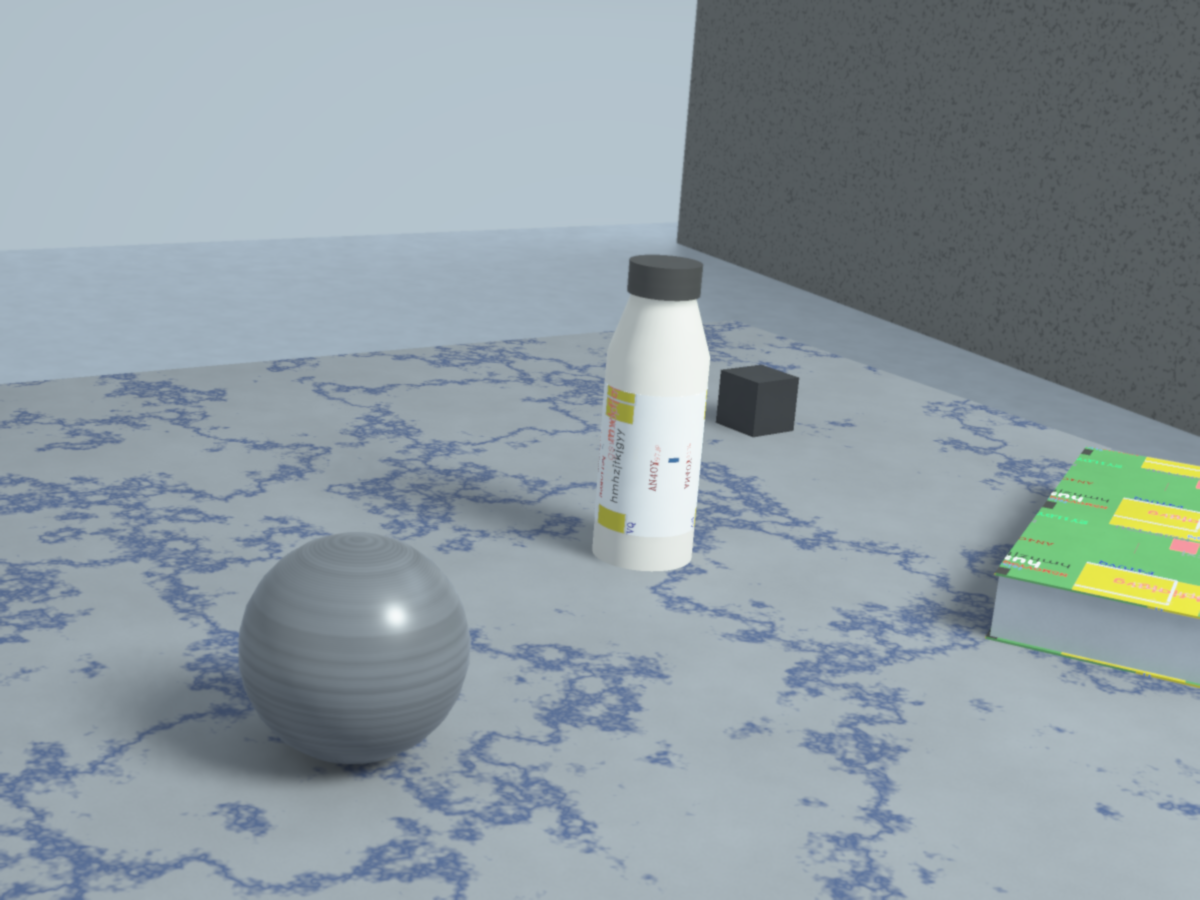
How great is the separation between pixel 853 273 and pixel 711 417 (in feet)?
12.89

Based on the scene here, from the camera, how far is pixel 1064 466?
2.877 feet

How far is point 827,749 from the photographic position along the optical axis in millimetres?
541

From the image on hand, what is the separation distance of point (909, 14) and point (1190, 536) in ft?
13.11

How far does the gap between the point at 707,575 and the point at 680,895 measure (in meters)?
0.24

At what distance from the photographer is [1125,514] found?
2.344 feet

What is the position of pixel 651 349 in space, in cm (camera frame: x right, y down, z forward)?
(2.0, -4.0, 66.0)

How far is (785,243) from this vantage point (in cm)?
505.6

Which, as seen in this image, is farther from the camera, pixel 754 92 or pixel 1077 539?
pixel 754 92

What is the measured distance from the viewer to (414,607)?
482 mm

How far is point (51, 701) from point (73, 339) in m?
3.43

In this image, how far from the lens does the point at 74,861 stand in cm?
44.6

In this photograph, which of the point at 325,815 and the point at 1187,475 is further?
the point at 1187,475

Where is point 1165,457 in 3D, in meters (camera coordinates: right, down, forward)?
(1.192, 0.016, 3.495)

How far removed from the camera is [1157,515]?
28.20 inches

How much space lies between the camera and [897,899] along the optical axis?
17.99 inches

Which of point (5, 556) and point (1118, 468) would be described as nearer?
point (5, 556)
